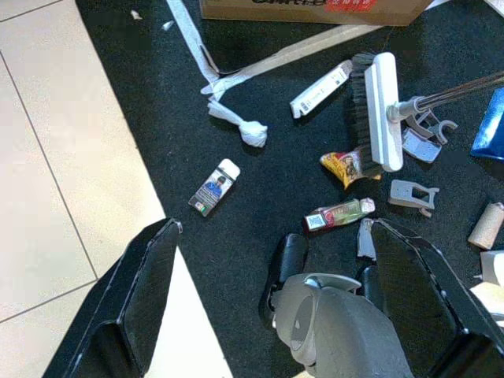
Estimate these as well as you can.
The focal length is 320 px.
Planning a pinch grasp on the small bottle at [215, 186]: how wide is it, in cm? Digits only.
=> 4.9
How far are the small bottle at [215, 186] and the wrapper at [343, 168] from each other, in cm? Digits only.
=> 26.9
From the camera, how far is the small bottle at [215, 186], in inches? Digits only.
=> 25.9
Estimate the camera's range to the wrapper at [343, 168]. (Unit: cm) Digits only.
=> 66.0
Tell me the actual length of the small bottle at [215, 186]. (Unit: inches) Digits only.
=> 4.9
